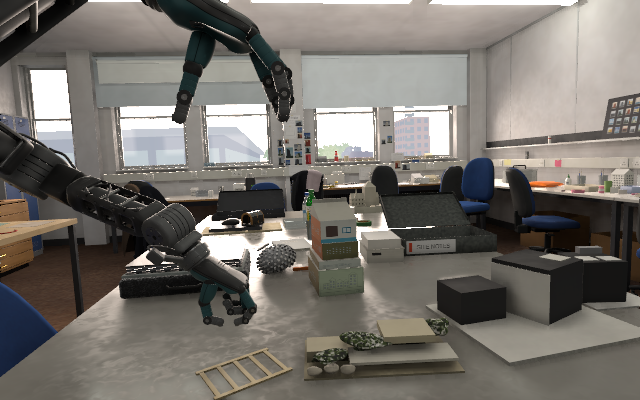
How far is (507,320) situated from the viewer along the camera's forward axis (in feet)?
2.895

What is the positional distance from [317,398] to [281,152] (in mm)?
5369

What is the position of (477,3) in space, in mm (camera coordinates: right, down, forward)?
(1646, -2053, 3990)

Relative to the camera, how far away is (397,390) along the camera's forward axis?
645 mm

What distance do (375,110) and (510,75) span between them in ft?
6.477

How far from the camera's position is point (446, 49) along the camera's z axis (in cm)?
599.7

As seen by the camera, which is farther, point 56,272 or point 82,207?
point 56,272

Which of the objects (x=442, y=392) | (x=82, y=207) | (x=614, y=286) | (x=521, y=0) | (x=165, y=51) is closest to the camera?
(x=442, y=392)

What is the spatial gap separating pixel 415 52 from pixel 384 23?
1.427 metres

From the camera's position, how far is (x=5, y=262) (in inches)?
157.93

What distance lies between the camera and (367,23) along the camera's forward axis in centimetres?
472.6

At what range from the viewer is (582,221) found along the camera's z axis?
4081 millimetres

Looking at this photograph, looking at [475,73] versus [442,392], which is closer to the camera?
[442,392]

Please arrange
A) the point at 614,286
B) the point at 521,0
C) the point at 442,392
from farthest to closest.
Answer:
1. the point at 521,0
2. the point at 614,286
3. the point at 442,392

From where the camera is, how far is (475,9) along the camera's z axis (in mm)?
4405

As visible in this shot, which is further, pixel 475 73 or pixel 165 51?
pixel 475 73

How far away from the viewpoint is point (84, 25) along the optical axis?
14.589 ft

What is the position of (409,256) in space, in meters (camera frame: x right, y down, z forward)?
(0.357, 0.225, 1.523)

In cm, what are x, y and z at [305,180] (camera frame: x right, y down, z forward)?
(-16.5, -22.2, 435.6)

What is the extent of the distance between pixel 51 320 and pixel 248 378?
112.99 inches

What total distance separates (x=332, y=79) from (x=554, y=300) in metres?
5.404

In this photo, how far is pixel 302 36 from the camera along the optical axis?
512.2cm

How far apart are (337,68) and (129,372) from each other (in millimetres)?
5644
